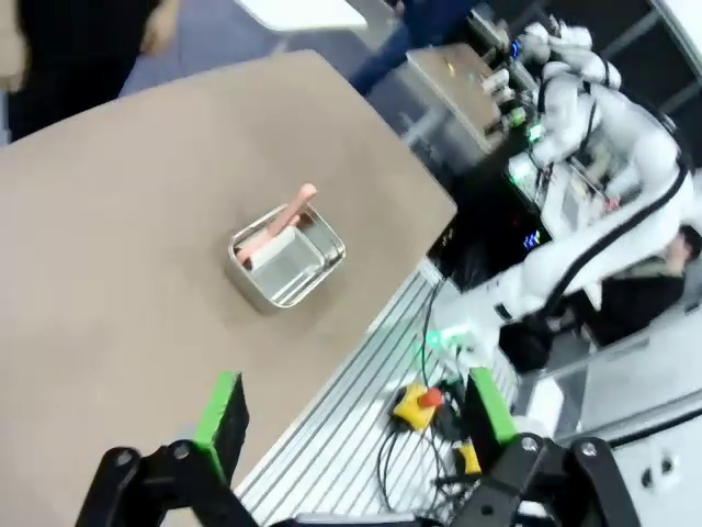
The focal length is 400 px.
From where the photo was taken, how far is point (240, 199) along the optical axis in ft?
2.103

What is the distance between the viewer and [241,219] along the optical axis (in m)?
0.626

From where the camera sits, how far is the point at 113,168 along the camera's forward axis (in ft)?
1.712

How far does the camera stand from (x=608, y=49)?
9.881 feet

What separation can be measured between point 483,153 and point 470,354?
119.2 centimetres

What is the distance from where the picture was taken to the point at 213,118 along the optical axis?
2.231 feet

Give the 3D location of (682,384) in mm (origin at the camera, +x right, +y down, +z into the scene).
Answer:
(1786, 617, 1534)

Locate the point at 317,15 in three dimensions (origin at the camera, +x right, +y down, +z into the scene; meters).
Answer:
(-0.108, -0.845, 1.141)

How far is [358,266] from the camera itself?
2.402 feet

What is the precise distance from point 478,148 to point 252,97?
1402mm

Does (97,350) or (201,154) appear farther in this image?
(201,154)

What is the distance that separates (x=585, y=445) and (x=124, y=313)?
50.8cm

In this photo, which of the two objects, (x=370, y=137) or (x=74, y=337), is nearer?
(x=74, y=337)

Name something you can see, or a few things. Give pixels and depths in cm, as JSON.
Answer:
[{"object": "pan", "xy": [286, 255], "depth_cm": 64.6}, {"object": "yellow emergency-stop box", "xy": [417, 404], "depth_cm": 78.4}]

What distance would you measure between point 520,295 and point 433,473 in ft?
1.451

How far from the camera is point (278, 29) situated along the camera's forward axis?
98.9 centimetres

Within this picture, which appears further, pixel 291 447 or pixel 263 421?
pixel 291 447

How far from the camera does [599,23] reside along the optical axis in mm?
2887
